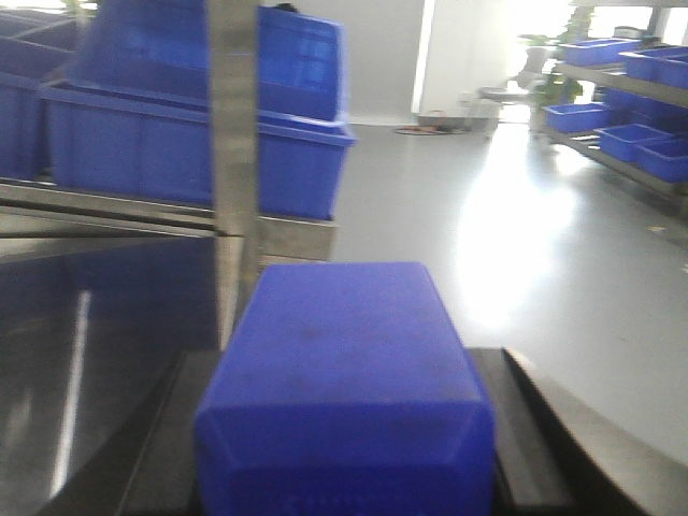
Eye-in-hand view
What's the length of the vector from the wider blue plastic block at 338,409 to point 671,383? about 191.8 cm
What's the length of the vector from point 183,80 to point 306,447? about 109.2 cm
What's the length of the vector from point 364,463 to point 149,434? about 3.9 cm
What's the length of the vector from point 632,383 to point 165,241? about 149.7 cm
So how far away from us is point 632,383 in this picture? about 164.3 cm
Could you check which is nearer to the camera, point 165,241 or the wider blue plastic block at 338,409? the wider blue plastic block at 338,409
